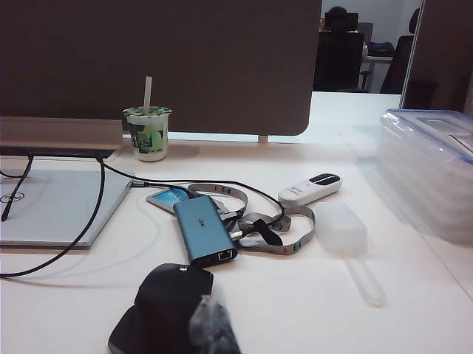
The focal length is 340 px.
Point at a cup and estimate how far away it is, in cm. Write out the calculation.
Position in the image: (148, 127)
Endpoints: (147, 113), (147, 161)
Apparent size = 161 - 113 = 48 px
True size ≈ 9.7 cm
Depth = focal length * true size / apparent size = 340 * 9.7 / 48 = 68.7 cm
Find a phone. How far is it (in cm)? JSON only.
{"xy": [165, 199], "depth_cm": 51.7}
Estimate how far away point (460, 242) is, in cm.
43.8
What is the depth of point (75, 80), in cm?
74.1
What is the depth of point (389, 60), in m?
3.84
